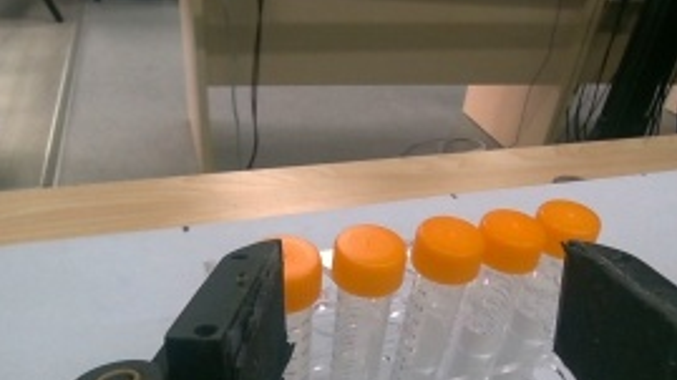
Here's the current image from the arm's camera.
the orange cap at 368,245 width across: 1.9 cm
